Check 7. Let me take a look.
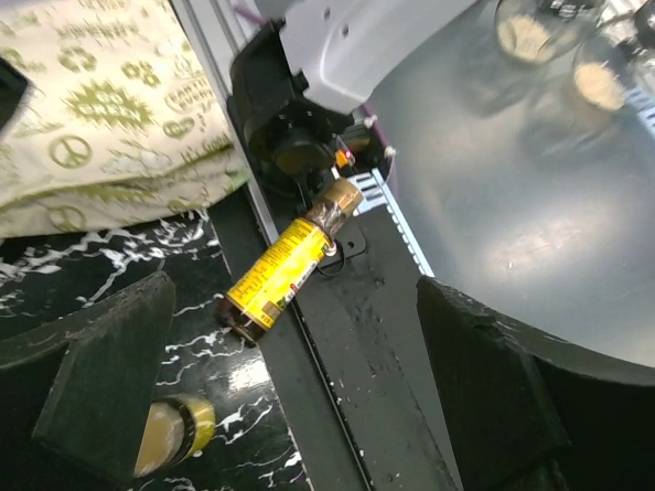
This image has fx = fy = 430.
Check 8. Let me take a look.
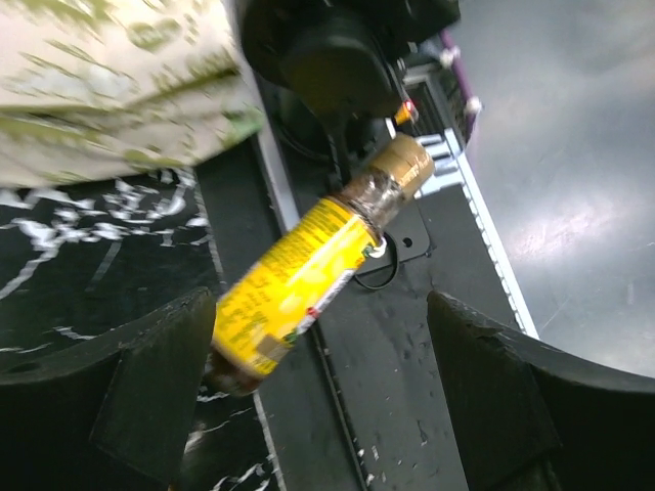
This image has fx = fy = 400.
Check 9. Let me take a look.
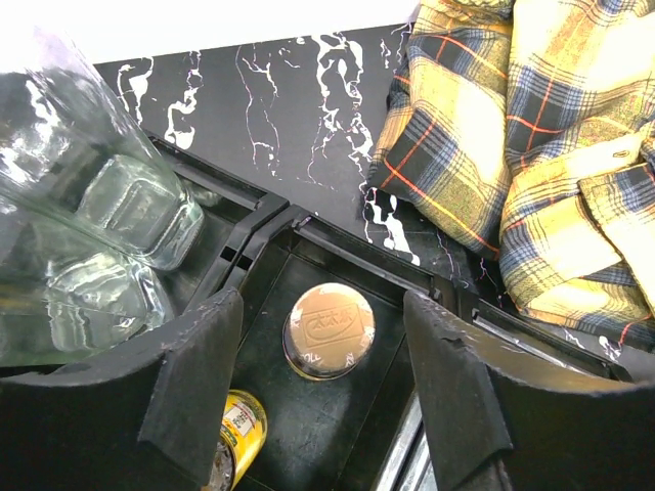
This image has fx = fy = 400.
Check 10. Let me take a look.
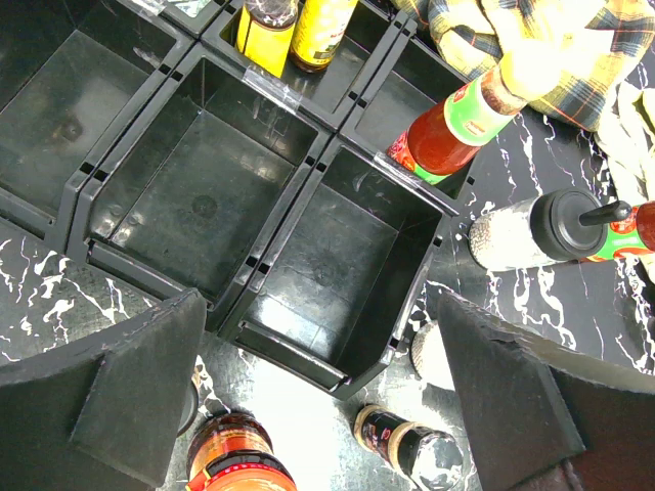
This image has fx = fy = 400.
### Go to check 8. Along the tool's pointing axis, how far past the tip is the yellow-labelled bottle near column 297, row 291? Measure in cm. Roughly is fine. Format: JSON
{"result_cm": 2}

